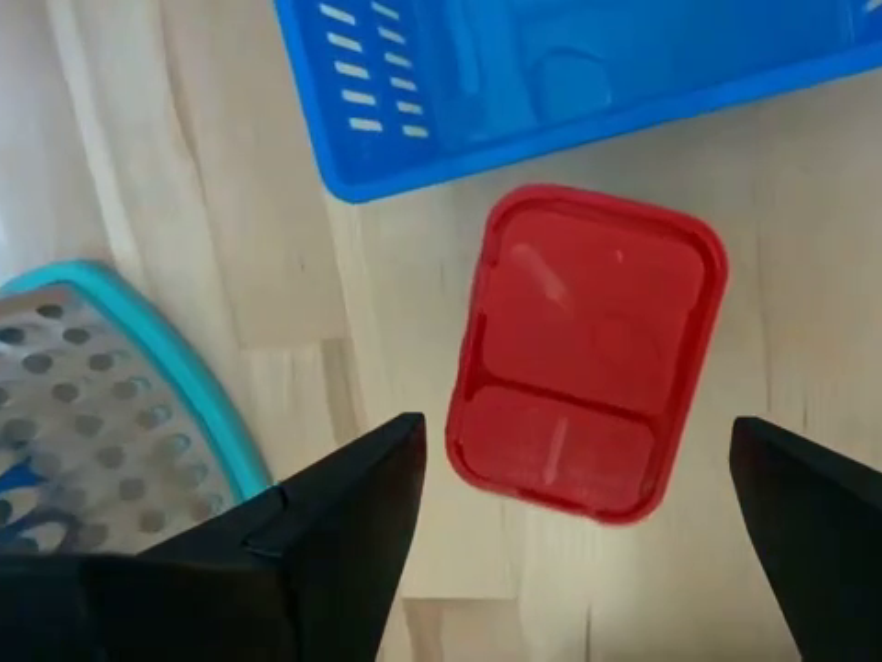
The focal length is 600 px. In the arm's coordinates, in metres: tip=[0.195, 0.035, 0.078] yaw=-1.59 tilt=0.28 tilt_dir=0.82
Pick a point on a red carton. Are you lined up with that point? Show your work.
Red carton: pixel (585, 348)
Going straight down, the gripper lands at: (582, 424)
Offset right in the image ≈ 0.001 m
Offset up in the image ≈ 0.016 m
Image right, in the arm's axes = (cos(yaw), sin(yaw)) = (cos(-1.59), sin(-1.59)) = (-0.019, -1.000)
Image up, in the arm's axes = (-sin(yaw), cos(yaw)) = (1.000, -0.019)
Move = offset right × image right + offset up × image up = 0.001 × (-0.019, -1.000) + 0.016 × (1.000, -0.019) = (0.016, -0.001) m
New position = tip + move = (0.195, 0.035) + (0.016, -0.001) = (0.211, 0.034) m
Length of the move = √(0.016² + (-0.001)²) = 0.016 m
Lined up (within 0.02 m)? 0.016 < 0.02, so yes
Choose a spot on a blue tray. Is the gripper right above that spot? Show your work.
Blue tray: pixel (664, 74)
Going straight down, the gripper lands at: (582, 424)
Offset right in the image ≈ 0.014 m
Offset up in the image ≈ 0.085 m
Image right, in the arm's axes = (cos(yaw), sin(yaw)) = (cos(-1.59), sin(-1.59)) = (-0.019, -1.000)
Image up, in the arm's axes = (-sin(yaw), cos(yaw)) = (1.000, -0.019)
Move = offset right × image right + offset up × image up = 0.014 × (-0.019, -1.000) + 0.085 × (1.000, -0.019) = (0.085, -0.016) m
New position = tip + move = (0.195, 0.035) + (0.085, -0.016) = (0.280, 0.019) m
Length of the move = √(0.085² + (-0.016)²) = 0.086 m
Lined up (within 0.02 m)? 0.086 ≥ 0.02, so no
